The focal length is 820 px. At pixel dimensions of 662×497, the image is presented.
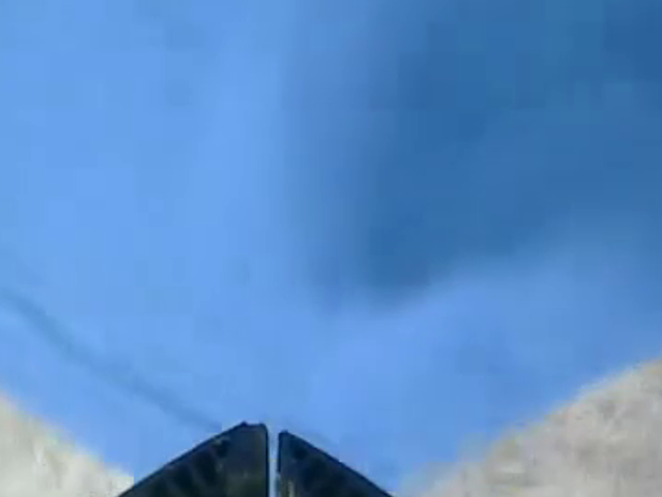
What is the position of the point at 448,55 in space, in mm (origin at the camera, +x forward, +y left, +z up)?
(149, -21, 34)

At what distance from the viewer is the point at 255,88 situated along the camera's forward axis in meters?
0.151

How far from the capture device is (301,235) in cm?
16.6

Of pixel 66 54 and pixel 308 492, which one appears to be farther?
pixel 66 54

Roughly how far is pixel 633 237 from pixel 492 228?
0.093 feet

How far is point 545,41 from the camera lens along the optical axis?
14.8cm

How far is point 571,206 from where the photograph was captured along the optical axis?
163 mm

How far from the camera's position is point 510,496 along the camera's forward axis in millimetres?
200

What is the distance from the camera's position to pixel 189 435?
0.191m

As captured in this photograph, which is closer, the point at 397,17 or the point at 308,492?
the point at 308,492

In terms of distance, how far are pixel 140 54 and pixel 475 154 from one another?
0.064 metres

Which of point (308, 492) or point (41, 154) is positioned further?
point (41, 154)

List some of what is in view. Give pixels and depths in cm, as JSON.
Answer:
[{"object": "blue shirt", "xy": [329, 151], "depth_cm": 15.7}]

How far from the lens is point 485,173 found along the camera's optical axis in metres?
0.159

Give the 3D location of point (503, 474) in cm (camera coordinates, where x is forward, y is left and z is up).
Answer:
(19.6, -4.2, -5.4)

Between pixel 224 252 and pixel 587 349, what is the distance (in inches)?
3.19

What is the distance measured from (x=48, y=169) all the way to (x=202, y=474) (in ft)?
0.237

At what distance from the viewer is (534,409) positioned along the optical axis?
187 millimetres
